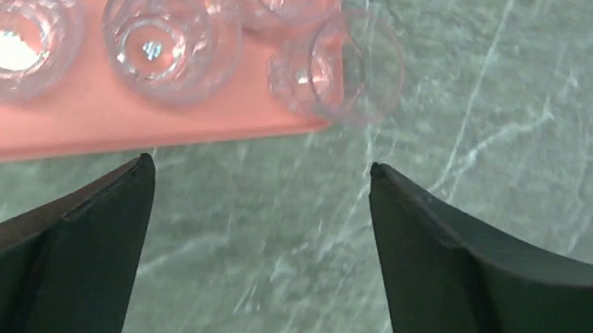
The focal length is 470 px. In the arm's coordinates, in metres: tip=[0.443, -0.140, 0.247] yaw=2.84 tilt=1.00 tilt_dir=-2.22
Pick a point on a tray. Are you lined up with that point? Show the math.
Tray: at (89, 113)
Spot straight below the gripper: (134, 145)
Offset right in the picture ≈ -0.032 m
Offset up in the picture ≈ 0.023 m
Picture right, in the arm's axes = (cos(yaw), sin(yaw)) = (cos(2.84), sin(2.84)) = (-0.955, 0.297)
Picture up, in the arm's axes = (-sin(yaw), cos(yaw)) = (-0.297, -0.955)
Move = offset right * picture right + offset up * picture up = -0.032 * (-0.955, 0.297) + 0.023 * (-0.297, -0.955) = (0.024, -0.031) m
New position = tip + move = (0.443, -0.140) + (0.024, -0.031) = (0.467, -0.171) m
Length of the move = sqrt(0.024^2 + (-0.031)^2) = 0.039 m
Lined up (within 0.02 m)? 0.039 >= 0.02, so no
